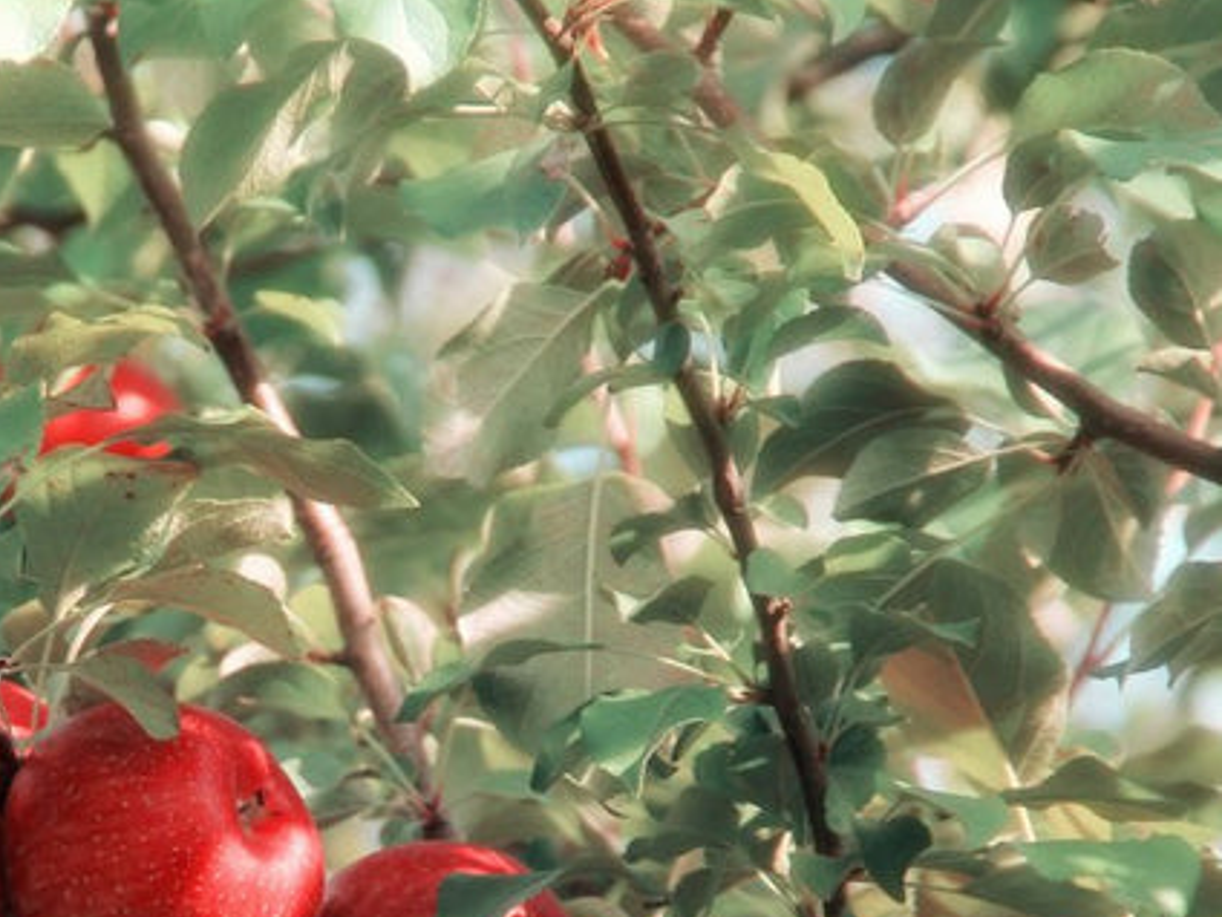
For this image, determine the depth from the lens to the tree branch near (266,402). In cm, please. 121.6 centimetres
